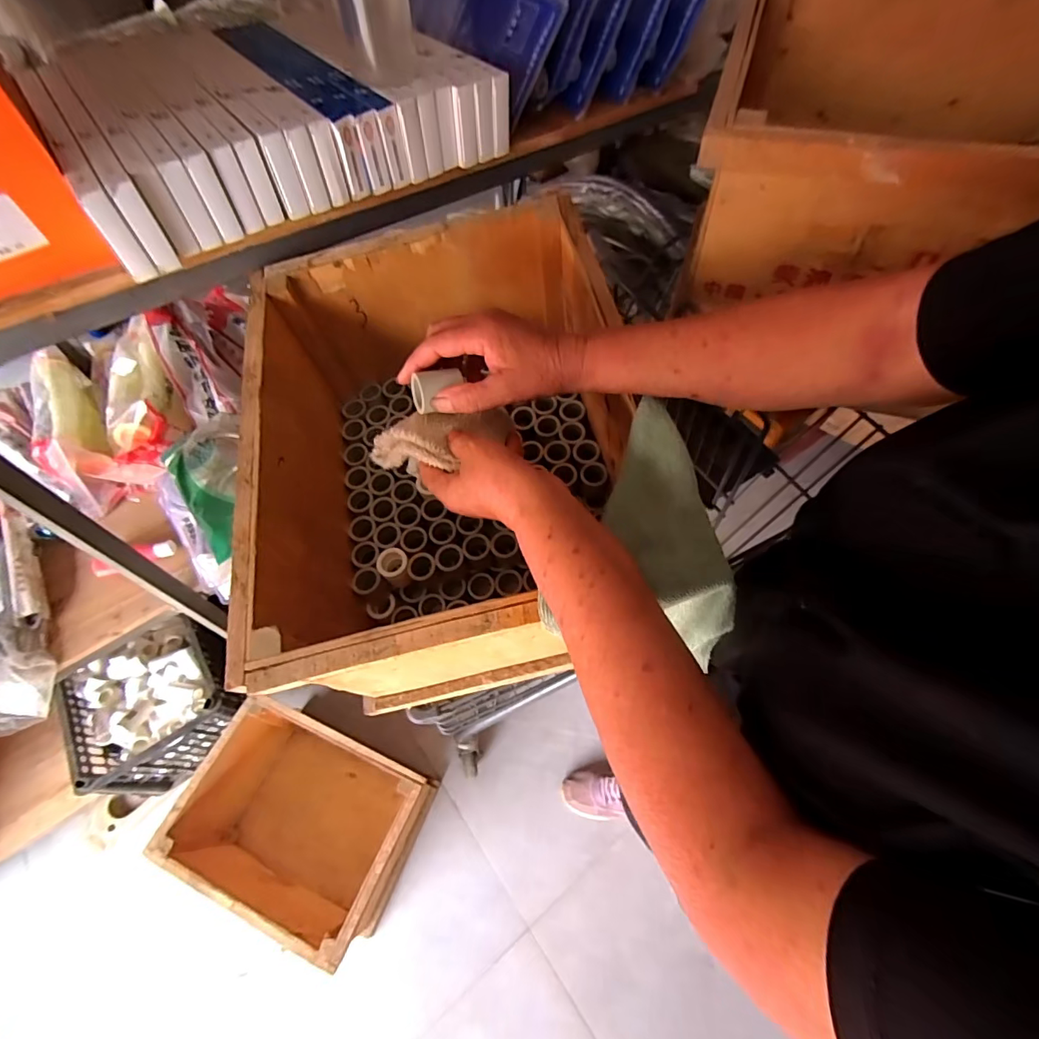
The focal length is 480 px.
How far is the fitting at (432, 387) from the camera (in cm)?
38.4
